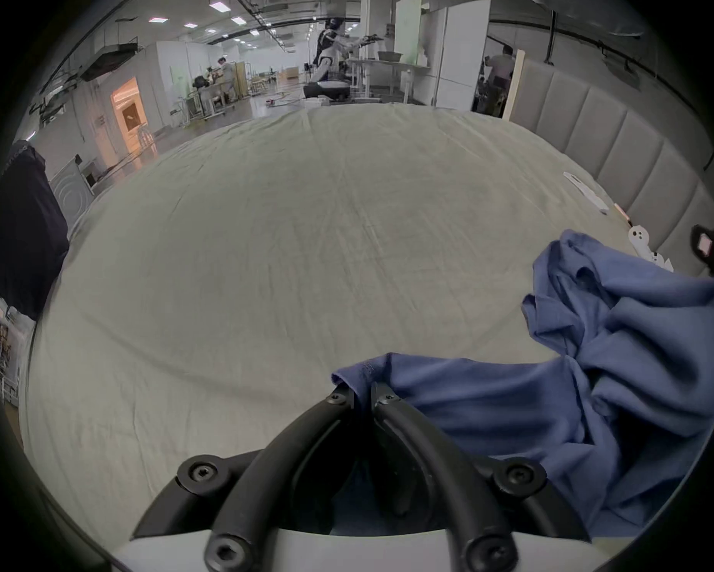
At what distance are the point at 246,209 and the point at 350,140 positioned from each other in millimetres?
227

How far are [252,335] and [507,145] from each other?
2.139 feet

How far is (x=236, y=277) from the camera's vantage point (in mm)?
158

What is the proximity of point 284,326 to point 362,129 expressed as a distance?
405 millimetres

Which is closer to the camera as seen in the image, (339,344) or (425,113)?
(339,344)

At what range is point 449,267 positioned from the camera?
16.4cm

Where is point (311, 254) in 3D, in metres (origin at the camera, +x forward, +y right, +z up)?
(0.170, -0.036, 0.025)

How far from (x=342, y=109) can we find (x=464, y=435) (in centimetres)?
69.1

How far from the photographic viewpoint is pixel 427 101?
250.0 cm

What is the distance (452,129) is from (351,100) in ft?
11.406

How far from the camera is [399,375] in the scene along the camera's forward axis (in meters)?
0.110

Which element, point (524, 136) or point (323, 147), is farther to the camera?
point (524, 136)

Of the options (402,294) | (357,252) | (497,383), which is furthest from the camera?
(357,252)

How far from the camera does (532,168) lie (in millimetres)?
324

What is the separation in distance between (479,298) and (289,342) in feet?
0.455

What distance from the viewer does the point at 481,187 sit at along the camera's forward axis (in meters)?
0.243

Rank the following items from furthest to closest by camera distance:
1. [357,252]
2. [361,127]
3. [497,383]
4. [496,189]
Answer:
[361,127] → [496,189] → [357,252] → [497,383]

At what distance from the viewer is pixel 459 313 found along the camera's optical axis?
142 mm

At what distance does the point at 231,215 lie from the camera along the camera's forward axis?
20.4cm

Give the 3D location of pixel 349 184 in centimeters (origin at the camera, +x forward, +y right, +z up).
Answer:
(23.1, -0.8, 11.5)

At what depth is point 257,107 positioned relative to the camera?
2.925 m

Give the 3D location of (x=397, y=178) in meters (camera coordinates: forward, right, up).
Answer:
(0.242, 0.049, 0.130)

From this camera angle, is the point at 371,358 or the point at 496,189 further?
the point at 496,189
